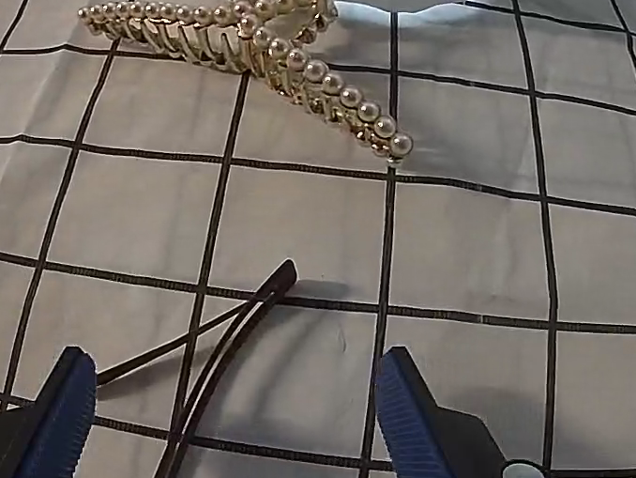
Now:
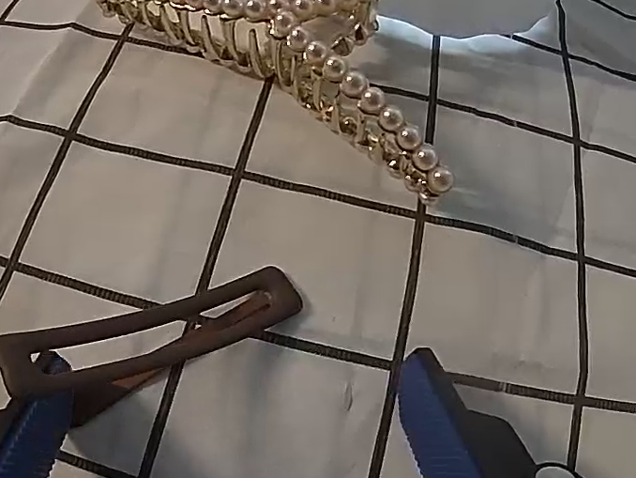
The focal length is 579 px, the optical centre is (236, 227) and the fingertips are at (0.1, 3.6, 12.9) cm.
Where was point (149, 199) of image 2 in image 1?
[153, 193]
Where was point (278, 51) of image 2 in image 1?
[247, 49]
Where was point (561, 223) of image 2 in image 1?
[522, 170]
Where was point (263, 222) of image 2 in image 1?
[253, 200]
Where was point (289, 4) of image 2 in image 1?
[251, 7]
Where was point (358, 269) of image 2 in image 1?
[340, 231]
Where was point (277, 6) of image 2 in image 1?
[241, 10]
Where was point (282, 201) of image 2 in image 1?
[267, 180]
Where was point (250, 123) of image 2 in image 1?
[233, 114]
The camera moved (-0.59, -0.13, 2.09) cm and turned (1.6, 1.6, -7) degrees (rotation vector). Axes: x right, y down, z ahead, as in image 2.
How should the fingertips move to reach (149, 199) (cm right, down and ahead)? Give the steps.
Match in image 1: (153, 193)
Lens distortion: small
Without the rotation = (153, 193) rotated by (-1.6, -1.6, 7) degrees = (140, 198)
Shift in x = 140 - 149 = -9 px, too small to triangulate
Depth ≈ 14.5 cm
Right of the camera = (x - centre x) × depth / focal length = (149 - 236) × 14.5 / 579 = -2.2 cm
Down from the camera = (y - centre y) × depth / focal length = (199 - 227) × 14.5 / 579 = -0.7 cm
Offset = (right, down, depth) - fingertips = (-2.2, -0.7, 14.5) - (0.1, 3.6, 12.9) = (-2.3, -4.3, 1.6) cm
If I closed now, would that point be between the fingertips? no
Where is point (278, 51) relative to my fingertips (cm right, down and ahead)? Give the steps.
Match in image 1: (247, 49)
Lens distortion: small
Without the rotation = (247, 49) rotated by (-1.6, -1.6, 7) degrees = (251, 68)
Shift in x = 251 - 278 = -27 px
Pixels from centre = 251 - 236 = 15 px
Depth = (focal length × move right - pixels from centre × move ahead) / shift = (579 × (-0.59) - 15 × 2.09) / (-27) = (-341.61 - 31.35) / (-27) = -372.96 / (-27) = 13.8 cm
Right of the camera = (x - centre x) × depth / focal length = (278 - 236) × 13.8 / 579 = 1.0 cm
Down from the camera = (y - centre y) × depth / focal length = (51 - 227) × 13.8 / 579 = -4.2 cm
Offset = (right, down, depth) - fingertips = (1.0, -4.2, 13.8) - (0.1, 3.6, 12.9) = (0.9, -7.8, 0.9) cm
If I closed now, would that point be between the fingertips? no
